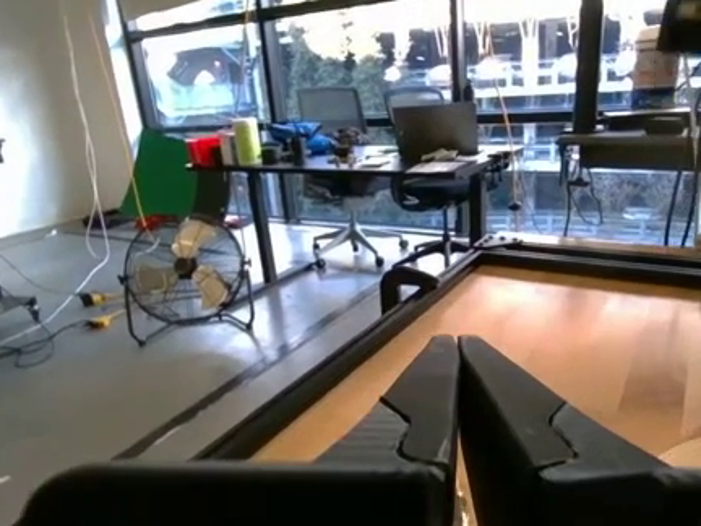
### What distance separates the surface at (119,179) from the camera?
Maybe 16.8 ft.

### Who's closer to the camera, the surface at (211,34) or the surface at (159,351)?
The surface at (159,351) is in front.

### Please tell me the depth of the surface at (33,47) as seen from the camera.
The surface at (33,47) sits about 14.7 ft away.

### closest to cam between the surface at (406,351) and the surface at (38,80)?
The surface at (406,351) is closer.

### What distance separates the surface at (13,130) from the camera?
Roughly 14.7 ft.

